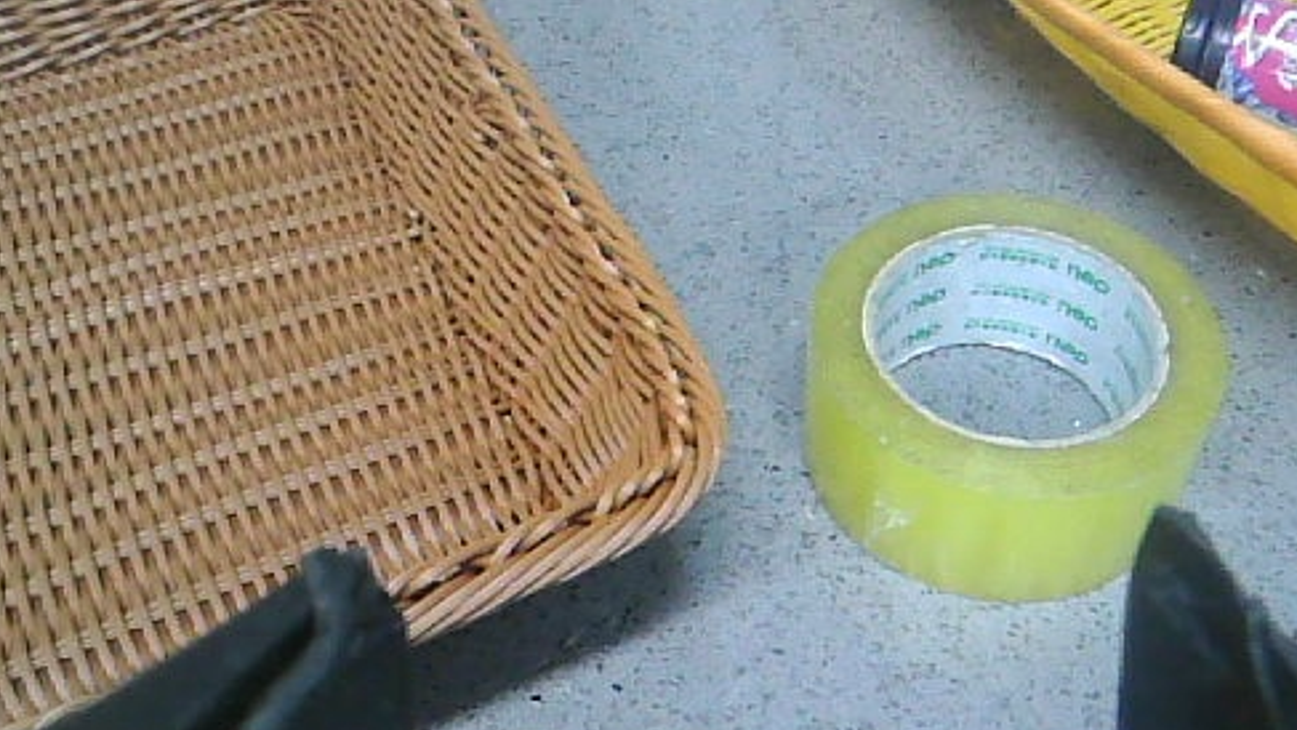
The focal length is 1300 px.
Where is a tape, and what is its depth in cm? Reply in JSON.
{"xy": [986, 515], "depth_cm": 32.0}
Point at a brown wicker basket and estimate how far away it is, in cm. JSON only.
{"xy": [299, 283], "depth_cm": 39.7}
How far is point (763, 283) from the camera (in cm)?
42.4
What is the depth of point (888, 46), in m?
0.51
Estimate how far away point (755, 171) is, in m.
0.46
